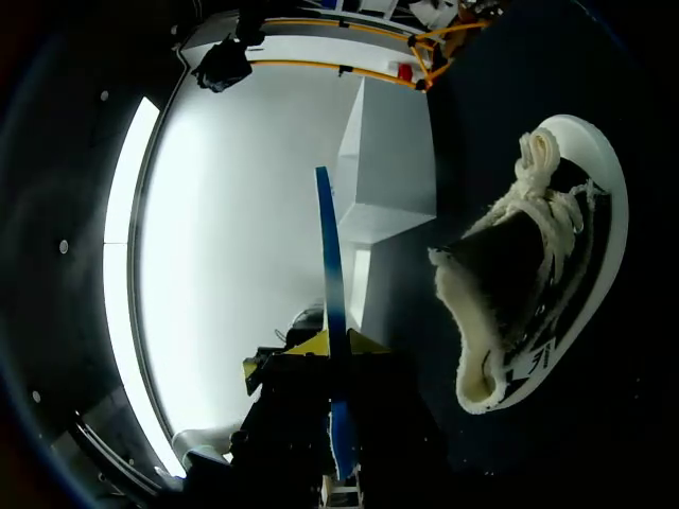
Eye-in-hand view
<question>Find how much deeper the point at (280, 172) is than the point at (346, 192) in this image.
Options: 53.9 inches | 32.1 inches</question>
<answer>32.1 inches</answer>
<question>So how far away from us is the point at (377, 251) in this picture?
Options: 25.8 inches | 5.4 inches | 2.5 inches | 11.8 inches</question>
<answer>25.8 inches</answer>
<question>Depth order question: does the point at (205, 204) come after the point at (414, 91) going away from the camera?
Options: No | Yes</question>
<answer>Yes</answer>
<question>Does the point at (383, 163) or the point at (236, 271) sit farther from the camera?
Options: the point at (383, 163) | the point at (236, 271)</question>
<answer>the point at (236, 271)</answer>
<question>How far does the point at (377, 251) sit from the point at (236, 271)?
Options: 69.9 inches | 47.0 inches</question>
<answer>47.0 inches</answer>
